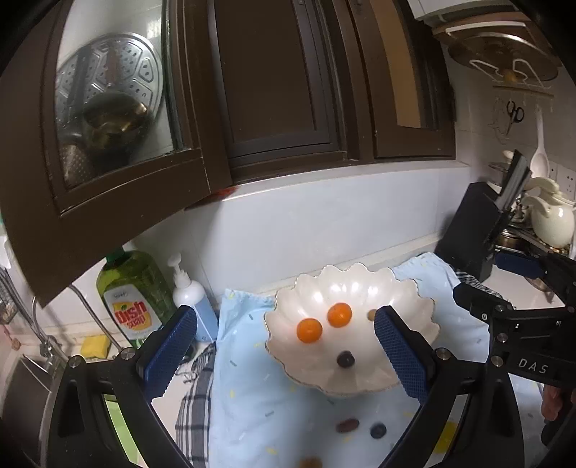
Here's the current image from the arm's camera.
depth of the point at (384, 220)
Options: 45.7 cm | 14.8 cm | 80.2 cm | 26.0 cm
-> 45.7 cm
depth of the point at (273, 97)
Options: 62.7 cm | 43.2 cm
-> 43.2 cm
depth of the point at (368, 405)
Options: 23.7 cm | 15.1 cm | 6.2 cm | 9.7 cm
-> 23.7 cm
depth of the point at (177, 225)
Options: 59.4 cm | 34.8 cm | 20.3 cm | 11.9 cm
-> 34.8 cm
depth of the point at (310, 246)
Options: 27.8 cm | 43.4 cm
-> 43.4 cm
